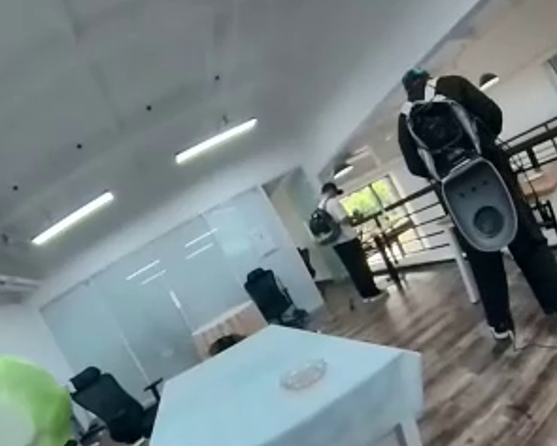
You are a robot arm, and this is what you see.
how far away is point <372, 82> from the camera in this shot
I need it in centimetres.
It's about 362.4 cm away.
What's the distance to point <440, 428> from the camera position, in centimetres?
Somewhere near 116.2 cm.
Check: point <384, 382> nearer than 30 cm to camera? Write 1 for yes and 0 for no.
0
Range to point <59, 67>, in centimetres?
Maybe 230.4 cm.
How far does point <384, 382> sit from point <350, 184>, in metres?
Best guess: 7.603 m.
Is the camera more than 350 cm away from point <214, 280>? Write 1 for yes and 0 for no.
1
